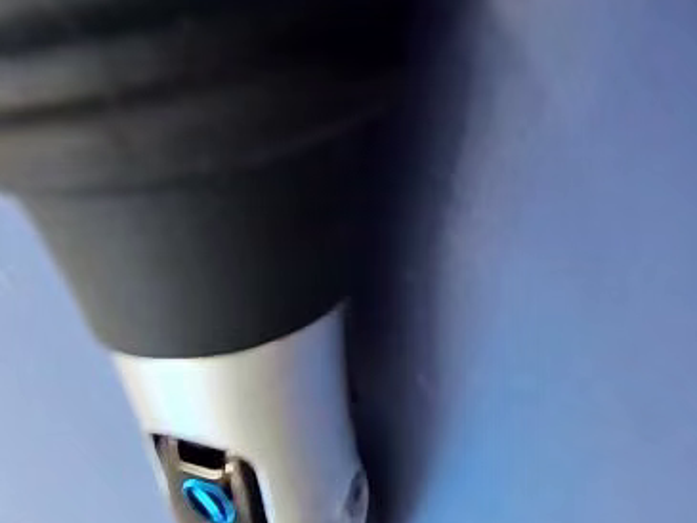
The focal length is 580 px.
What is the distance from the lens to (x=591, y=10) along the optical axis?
0.08 meters

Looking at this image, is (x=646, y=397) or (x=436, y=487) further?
(x=436, y=487)

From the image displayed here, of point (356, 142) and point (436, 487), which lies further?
point (436, 487)

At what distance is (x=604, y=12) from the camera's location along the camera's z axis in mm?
79

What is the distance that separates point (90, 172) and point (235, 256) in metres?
0.02

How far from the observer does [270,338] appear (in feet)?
0.26

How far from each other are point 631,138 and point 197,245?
64mm

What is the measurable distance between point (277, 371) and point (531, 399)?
0.162 feet

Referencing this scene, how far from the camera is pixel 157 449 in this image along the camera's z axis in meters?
0.09

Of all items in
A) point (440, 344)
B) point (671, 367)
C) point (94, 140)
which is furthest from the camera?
point (440, 344)

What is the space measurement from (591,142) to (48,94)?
0.07 metres

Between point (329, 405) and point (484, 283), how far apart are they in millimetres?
34

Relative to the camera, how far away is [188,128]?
63 mm

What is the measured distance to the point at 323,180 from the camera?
7.2 cm

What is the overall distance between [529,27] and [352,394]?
7.4 cm

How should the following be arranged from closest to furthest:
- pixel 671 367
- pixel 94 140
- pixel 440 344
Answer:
pixel 94 140 → pixel 671 367 → pixel 440 344

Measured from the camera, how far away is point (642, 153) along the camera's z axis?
82 mm

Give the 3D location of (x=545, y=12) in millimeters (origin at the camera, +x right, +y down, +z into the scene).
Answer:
(30, -38, 83)

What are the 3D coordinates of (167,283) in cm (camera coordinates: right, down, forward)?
(-2.2, 0.3, 7.4)

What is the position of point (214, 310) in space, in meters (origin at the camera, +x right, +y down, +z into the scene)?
(-0.017, 0.006, 0.075)

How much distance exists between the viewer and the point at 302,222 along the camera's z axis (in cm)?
7.3

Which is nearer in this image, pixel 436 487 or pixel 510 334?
pixel 510 334

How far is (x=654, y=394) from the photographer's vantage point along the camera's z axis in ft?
0.30
